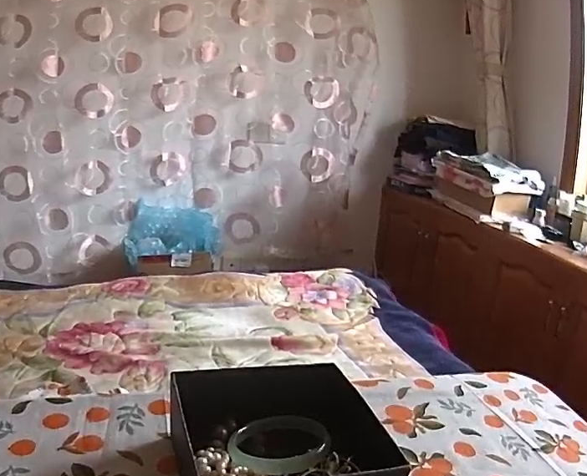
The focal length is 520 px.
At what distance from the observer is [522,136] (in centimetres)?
212.8

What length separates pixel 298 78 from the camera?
2.173 metres

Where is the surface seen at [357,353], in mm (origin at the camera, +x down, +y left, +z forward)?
(266, -154, 1191)

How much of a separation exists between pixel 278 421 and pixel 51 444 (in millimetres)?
173

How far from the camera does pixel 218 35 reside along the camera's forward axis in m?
2.030

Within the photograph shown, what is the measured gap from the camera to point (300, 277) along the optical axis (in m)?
1.612

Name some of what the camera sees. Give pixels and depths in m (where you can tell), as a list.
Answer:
- black box (283, 456)
- curtain wall (94, 98): 1.916 m

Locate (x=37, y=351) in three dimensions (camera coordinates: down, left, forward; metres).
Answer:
(0.234, 0.567, 1.023)

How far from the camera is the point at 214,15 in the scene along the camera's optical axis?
2003 millimetres

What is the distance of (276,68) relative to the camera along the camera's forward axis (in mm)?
2137

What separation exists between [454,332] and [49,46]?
6.332 ft

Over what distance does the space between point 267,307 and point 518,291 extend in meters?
0.879

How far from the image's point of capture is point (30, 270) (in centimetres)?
195.2

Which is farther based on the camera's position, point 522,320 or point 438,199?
point 438,199

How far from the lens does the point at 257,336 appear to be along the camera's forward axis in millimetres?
1205

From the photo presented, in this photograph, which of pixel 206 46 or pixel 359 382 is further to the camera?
pixel 206 46

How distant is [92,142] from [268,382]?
1832 millimetres

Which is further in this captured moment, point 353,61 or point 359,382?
point 353,61
